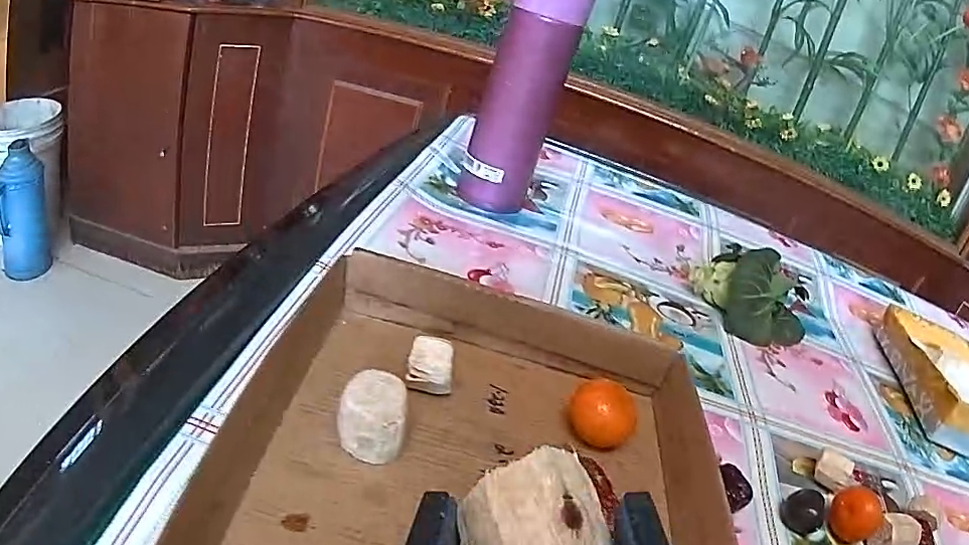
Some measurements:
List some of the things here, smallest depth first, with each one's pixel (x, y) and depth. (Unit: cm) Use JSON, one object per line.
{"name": "orange fruit", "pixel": [602, 413], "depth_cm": 30.8}
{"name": "orange fruit", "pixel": [856, 513], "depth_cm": 31.2}

